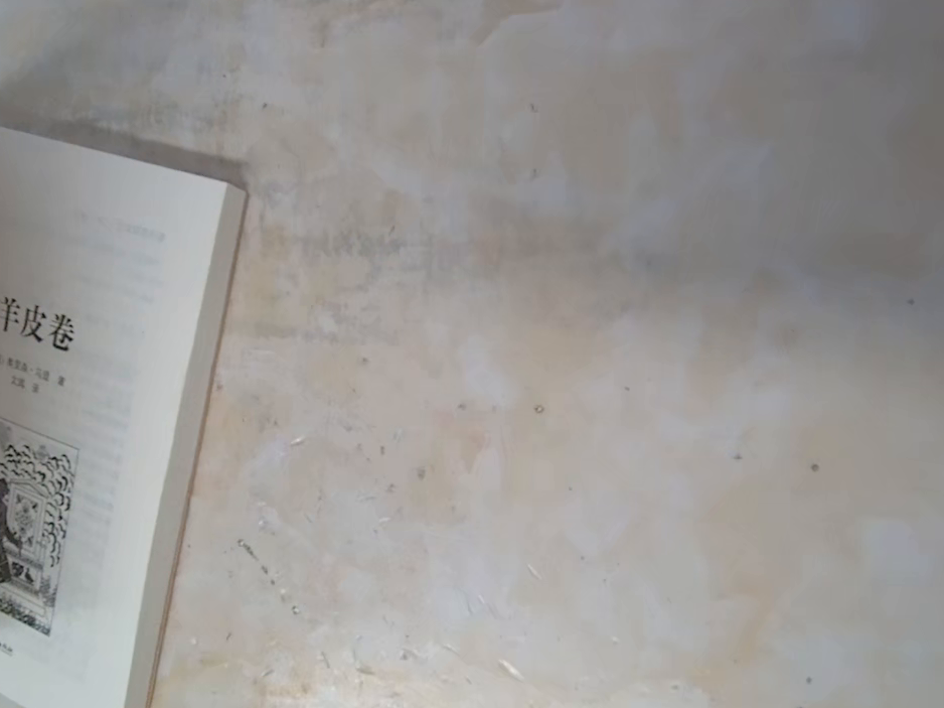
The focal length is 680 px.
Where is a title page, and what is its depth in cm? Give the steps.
Location: (57, 428)
Opposite edges: (14, 703), (105, 149)
Size in the image = sqrt((105 - 14)**2 + (703 - 149)**2) = 561 px
Actual size ~ 21.9 cm
Depth = focal length * actual size / size in the image = 680 * 21.9 / 561 = 26.5 cm
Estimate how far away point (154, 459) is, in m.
0.258
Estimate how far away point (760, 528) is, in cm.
20.3
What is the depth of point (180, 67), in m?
0.254
